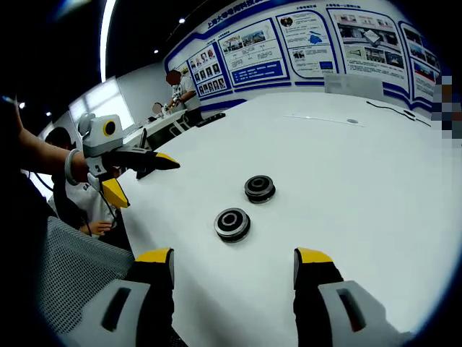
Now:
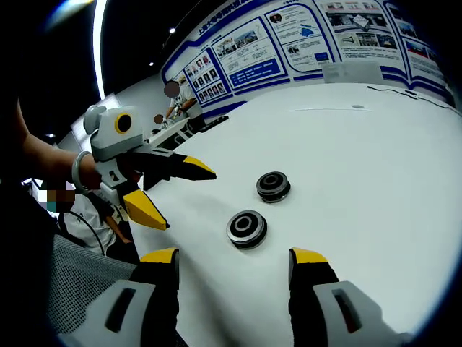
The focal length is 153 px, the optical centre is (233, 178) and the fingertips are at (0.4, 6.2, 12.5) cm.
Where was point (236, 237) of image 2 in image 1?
[222, 231]
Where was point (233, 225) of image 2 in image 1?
[220, 220]
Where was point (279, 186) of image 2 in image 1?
[264, 189]
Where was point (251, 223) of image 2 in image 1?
[236, 219]
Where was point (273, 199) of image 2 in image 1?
[258, 200]
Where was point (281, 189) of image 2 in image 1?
[267, 192]
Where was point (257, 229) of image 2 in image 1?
[241, 225]
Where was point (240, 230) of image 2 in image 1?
[226, 225]
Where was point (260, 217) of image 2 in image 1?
[244, 215]
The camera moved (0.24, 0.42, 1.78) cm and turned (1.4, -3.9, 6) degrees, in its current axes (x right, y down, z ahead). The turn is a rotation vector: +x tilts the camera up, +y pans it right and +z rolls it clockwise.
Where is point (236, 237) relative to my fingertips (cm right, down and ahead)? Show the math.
Match in image 1: (222, 231)
Lens distortion: small
Without the rotation = (222, 231) rotated by (-1.4, 3.9, -6) degrees = (238, 235)
Disparity in x = 238 - 236 = 2 px, too small to triangulate
Depth ≈ 14.4 cm
Right of the camera ≈ 0.3 cm
Down from the camera ≈ 5.8 cm
From the fingertips = (right, down, depth) - fingertips = (0.3, 5.8, 14.4) - (0.4, 6.2, 12.5) = (-0.1, -0.4, 1.9) cm
If I closed now, would that point be between the fingertips? no
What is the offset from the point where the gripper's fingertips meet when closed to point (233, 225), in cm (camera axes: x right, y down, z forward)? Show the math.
Match in image 1: (220, 220)
Lens distortion: small
Without the rotation = (220, 220) rotated by (-1.4, 3.9, -6) degrees = (235, 225)
Disparity in x = 235 - 233 = 2 px, too small to triangulate
Depth ≈ 15.7 cm
Right of the camera ≈ 0.0 cm
Down from the camera ≈ 5.0 cm
From the fingertips = (right, down, depth) - fingertips = (0.0, 5.0, 15.7) - (0.4, 6.2, 12.5) = (-0.4, -1.2, 3.2) cm
If I closed now, would that point be between the fingertips? no
